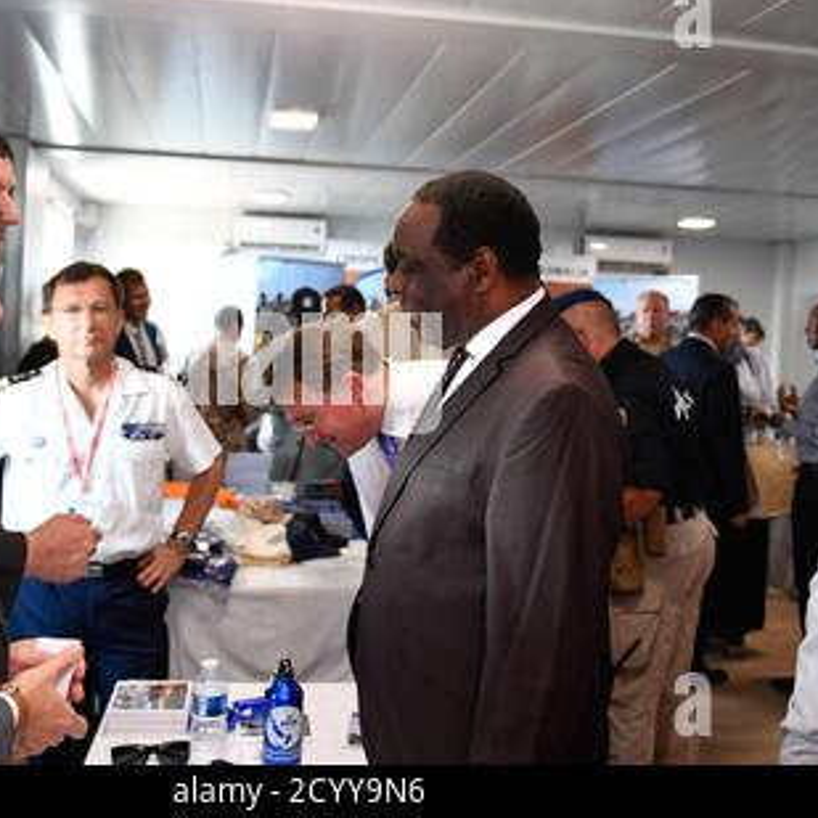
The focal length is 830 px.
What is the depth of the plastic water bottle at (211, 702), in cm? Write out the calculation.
Edge pixels: (211, 658), (208, 735)
Actual span ≈ 14.9 cm
Apparent span = √((211 - 208)² + (735 - 658)²) = 77 px
Depth = focal length · actual span / apparent span = 830 · 14.9 / 77 = 160.6 cm
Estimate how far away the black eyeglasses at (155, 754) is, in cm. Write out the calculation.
Edge pixels: (110, 753), (190, 752)
Actual span ≈ 14.0 cm
Apparent span = √((190 - 110)² + (753 - 752)²) = 80 px
Depth = focal length · actual span / apparent span = 830 · 14.0 / 80 = 145.2 cm
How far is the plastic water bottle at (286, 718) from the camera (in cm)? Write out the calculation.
Edge pixels: (286, 657), (283, 764)
Actual span ≈ 18.8 cm
Apparent span = √((286 - 283)² + (764 - 657)²) = 107 px
Depth = focal length · actual span / apparent span = 830 · 18.8 / 107 = 145.8 cm
